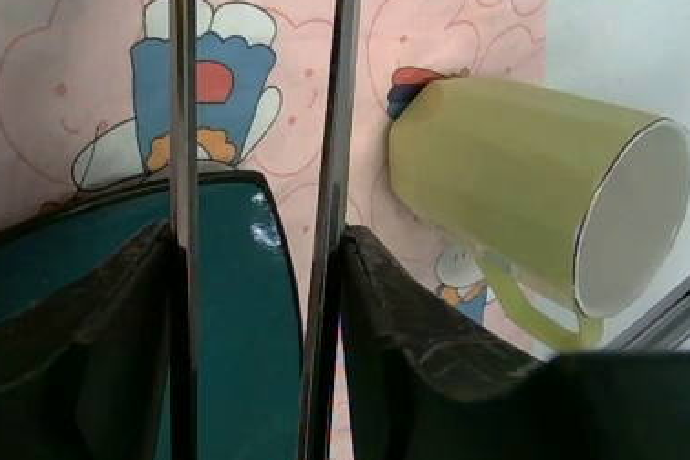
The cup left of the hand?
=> no
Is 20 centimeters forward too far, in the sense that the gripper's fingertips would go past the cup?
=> yes
